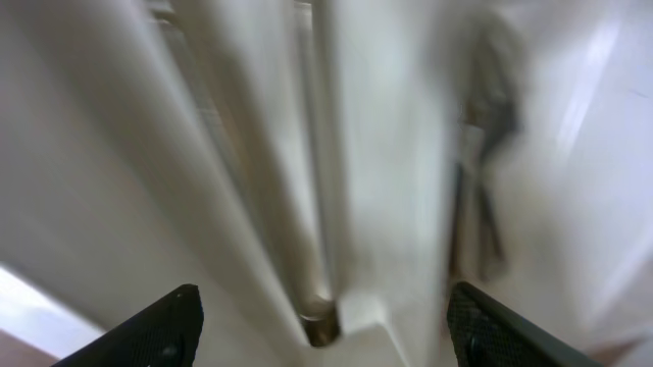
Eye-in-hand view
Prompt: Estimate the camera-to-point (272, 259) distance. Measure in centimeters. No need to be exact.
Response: Estimated at 16 cm.

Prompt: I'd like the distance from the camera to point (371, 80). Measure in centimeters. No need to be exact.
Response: Depth: 11 cm.

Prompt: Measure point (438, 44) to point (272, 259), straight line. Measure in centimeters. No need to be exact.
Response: Close to 12 cm.

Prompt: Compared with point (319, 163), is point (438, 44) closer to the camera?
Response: yep

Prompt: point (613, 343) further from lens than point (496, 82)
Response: yep

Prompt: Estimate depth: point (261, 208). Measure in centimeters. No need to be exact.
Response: 14 cm or so.

